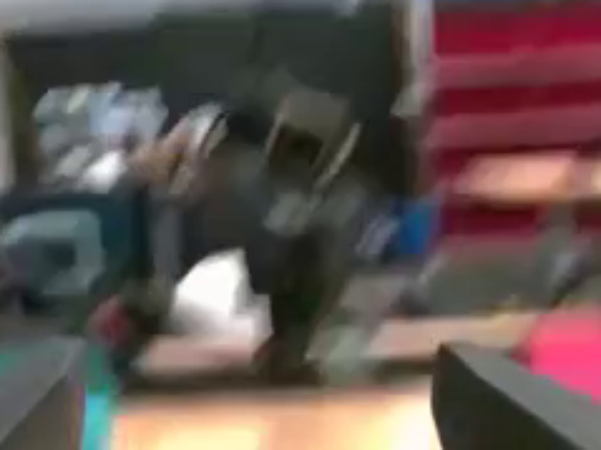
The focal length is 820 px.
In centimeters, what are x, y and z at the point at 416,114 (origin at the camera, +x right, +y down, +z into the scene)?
(60.7, -59.8, 451.8)

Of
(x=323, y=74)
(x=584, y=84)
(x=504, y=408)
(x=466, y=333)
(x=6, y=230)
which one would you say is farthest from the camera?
(x=323, y=74)

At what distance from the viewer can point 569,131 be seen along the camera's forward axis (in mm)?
4387

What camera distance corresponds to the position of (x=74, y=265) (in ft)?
8.900

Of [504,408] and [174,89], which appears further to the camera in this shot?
[174,89]

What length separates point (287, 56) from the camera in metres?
4.783

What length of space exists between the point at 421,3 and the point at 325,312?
4.038 m

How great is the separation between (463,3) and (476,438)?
4654 millimetres

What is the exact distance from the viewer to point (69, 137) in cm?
279.7

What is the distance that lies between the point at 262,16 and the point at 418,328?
4.121m

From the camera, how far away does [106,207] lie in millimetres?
2731

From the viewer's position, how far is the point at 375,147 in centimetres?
475.0

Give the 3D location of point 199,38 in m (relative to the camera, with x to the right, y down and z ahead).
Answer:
(-0.611, -1.113, 4.835)

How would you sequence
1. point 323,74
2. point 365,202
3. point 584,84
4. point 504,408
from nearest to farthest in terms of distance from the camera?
point 504,408, point 365,202, point 584,84, point 323,74

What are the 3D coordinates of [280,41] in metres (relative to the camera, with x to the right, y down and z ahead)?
(-0.131, -1.073, 4.785)

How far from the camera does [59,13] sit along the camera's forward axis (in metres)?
4.975

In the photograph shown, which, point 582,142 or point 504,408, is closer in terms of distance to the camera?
point 504,408

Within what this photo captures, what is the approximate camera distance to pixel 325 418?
0.704 metres

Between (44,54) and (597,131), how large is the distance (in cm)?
321.1

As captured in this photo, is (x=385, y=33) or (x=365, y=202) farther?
(x=385, y=33)

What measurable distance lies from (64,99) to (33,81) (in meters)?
2.360

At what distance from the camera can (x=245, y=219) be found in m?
0.586

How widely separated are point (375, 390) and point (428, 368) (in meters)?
0.064
